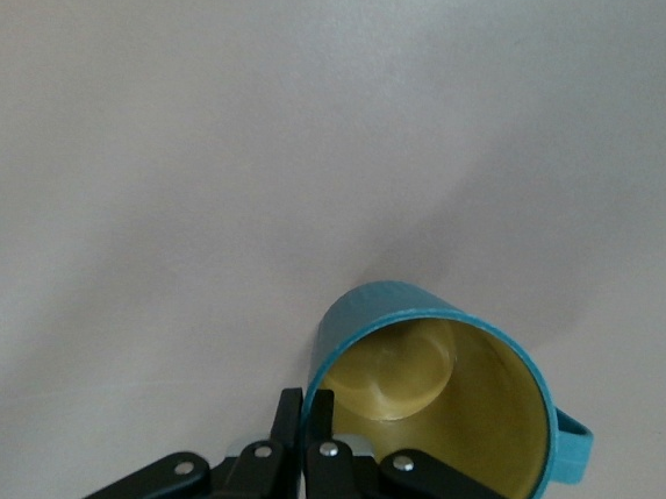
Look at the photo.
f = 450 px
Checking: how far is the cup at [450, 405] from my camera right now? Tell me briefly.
About 0.213 m from the camera.
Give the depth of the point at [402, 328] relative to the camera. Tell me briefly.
Estimated at 0.222 m.
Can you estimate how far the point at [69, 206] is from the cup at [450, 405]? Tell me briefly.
About 0.228 m apart.
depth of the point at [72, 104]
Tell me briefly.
Its depth is about 0.240 m.
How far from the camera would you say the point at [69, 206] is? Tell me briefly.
About 0.249 m.
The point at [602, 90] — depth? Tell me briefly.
The depth is 0.233 m.
